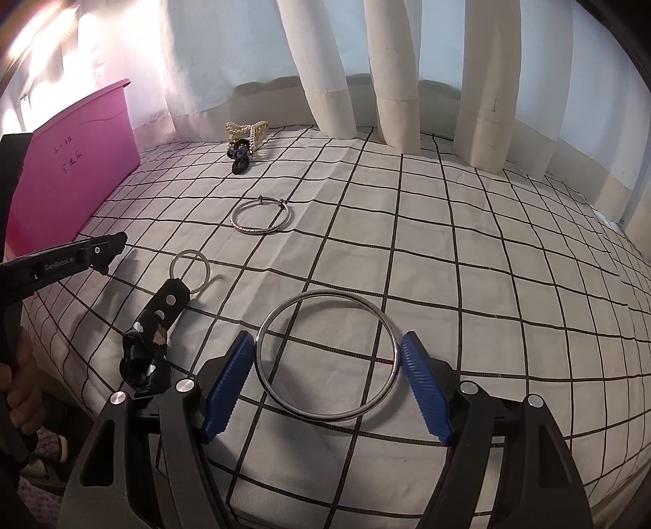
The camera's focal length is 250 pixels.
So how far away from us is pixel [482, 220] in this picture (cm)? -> 18.5
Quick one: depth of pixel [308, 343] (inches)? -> 5.1
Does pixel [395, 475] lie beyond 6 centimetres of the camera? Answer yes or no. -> Yes
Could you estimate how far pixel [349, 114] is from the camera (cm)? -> 26.8
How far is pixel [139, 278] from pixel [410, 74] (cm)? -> 32.8
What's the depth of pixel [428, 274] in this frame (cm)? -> 15.3
